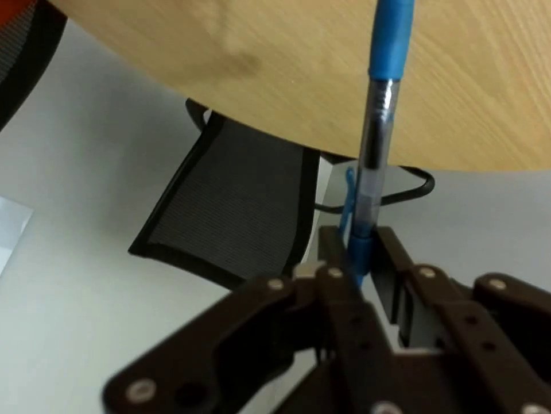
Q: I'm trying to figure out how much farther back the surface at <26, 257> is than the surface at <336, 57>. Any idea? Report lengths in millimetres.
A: Relative to the surface at <336, 57>, the surface at <26, 257> is further back by 789 mm.
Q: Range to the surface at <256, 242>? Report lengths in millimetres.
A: The picture puts the surface at <256, 242> at a depth of 1147 mm.
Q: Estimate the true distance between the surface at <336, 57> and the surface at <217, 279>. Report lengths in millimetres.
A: The 3D distance between the surface at <336, 57> and the surface at <217, 279> comes to 733 mm.
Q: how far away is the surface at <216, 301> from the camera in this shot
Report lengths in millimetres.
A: The z-distance from the camera to the surface at <216, 301> is 1713 mm.
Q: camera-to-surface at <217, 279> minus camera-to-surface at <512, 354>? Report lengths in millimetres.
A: Seen from the camera, the surface at <217, 279> lies further off than the surface at <512, 354> by about 1004 mm.
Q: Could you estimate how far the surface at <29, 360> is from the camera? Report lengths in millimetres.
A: From the viewpoint of this photo, the surface at <29, 360> is 1275 mm away.
